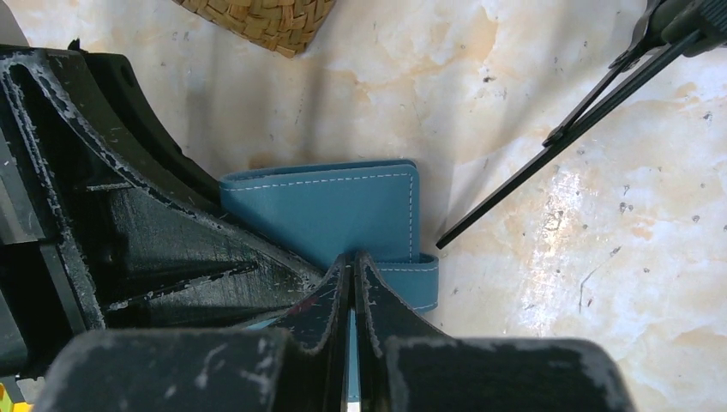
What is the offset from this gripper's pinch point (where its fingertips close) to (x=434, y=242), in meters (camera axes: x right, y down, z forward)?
(0.035, -0.005, 0.015)

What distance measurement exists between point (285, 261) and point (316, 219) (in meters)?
0.02

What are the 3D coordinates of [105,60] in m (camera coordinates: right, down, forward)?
(-0.088, -0.050, 0.124)

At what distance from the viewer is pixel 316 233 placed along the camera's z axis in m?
0.14

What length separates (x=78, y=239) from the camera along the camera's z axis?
0.350 feet

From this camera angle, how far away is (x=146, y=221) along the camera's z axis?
12.0 centimetres

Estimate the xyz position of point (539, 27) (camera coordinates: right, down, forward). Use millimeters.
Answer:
(69, -71, 144)

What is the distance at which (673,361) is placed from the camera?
14.6 centimetres

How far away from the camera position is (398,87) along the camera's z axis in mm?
160

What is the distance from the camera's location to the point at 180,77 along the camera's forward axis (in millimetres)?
185

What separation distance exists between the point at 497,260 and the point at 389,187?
59mm

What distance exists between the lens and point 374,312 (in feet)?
0.28

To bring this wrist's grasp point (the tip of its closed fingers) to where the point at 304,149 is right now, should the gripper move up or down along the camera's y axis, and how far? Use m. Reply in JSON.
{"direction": "up", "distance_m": 0.048}

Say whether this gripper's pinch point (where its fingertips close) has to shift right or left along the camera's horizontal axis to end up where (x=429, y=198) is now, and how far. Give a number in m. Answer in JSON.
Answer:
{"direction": "right", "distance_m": 0.033}

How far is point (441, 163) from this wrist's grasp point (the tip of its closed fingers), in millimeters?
55

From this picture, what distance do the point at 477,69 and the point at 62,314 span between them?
170 millimetres

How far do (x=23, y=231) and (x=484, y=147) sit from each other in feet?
0.51

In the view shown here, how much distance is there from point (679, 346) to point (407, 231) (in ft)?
0.39

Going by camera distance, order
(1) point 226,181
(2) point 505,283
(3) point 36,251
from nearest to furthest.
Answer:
(3) point 36,251 → (1) point 226,181 → (2) point 505,283

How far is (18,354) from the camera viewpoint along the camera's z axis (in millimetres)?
106

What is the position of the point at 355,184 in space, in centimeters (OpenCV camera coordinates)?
(-0.3, -0.9, 14.0)

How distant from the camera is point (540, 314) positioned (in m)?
0.16

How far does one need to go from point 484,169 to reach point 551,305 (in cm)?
6.4

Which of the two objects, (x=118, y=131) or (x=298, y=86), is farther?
(x=298, y=86)

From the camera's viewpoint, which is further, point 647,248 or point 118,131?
point 647,248

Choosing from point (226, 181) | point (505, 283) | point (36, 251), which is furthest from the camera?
point (505, 283)
